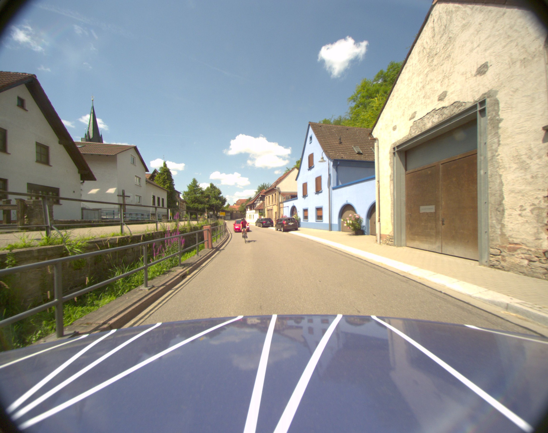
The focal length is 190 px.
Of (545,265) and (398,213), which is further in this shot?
(398,213)

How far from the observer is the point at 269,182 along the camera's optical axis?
73.9 m

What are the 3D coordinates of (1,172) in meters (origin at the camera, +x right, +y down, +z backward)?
(-14.61, -2.48, -10.29)

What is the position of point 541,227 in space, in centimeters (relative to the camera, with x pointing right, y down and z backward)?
(525, 17, -379)

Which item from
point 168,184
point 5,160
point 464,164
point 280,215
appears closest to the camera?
point 464,164

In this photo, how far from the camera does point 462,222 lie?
5709 mm

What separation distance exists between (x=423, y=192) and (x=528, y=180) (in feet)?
10.3

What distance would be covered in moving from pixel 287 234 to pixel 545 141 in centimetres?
1459

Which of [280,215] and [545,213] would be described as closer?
[545,213]

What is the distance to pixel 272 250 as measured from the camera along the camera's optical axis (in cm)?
965

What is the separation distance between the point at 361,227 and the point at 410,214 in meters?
5.38

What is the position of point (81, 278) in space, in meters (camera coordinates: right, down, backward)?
(-4.00, 1.23, -3.97)

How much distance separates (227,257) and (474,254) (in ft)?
27.3

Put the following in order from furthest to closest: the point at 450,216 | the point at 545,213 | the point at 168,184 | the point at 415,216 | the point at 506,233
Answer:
1. the point at 168,184
2. the point at 415,216
3. the point at 450,216
4. the point at 506,233
5. the point at 545,213

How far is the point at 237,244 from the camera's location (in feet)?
39.7

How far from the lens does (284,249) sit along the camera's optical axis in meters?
9.84

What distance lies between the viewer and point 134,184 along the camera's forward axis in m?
26.1

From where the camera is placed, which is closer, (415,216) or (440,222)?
(440,222)

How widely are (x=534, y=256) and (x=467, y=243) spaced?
5.68 feet

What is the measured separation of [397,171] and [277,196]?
28.0m

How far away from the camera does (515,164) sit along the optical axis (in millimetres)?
4179

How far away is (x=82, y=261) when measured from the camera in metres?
3.94

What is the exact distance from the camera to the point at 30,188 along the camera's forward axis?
38.9 feet
